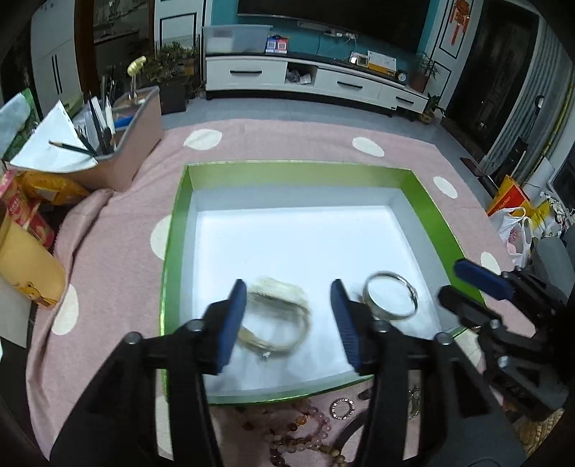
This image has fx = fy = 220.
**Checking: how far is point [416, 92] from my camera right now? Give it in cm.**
Maybe 157.6 cm.

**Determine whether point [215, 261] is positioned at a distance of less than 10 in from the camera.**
yes

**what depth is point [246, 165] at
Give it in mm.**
That's 211 mm.

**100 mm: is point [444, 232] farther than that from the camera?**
yes

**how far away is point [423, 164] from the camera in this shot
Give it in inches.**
About 16.6 in from the camera.

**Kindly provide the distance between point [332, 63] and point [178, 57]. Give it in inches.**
I get 46.8 in.

